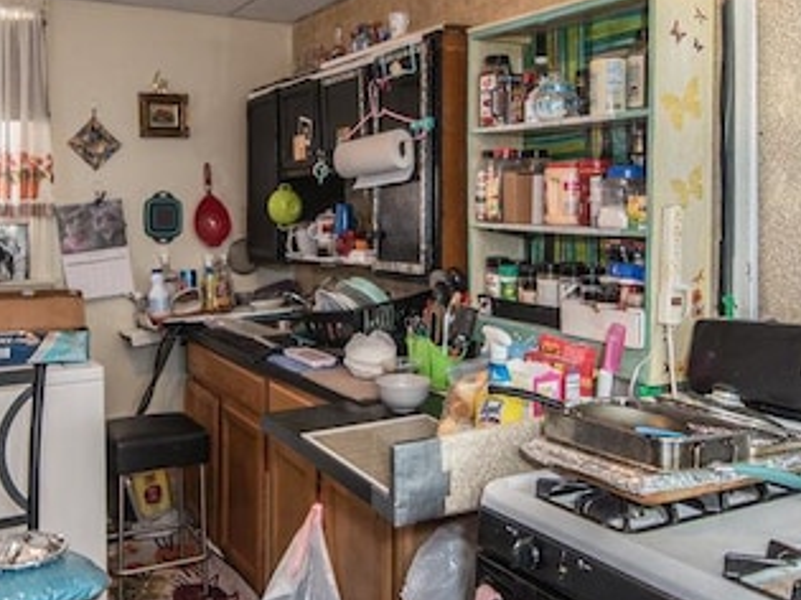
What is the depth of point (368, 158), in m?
2.80
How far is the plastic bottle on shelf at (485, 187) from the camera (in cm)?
243.4
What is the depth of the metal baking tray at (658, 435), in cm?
132.0
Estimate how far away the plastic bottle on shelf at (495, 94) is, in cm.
238.1
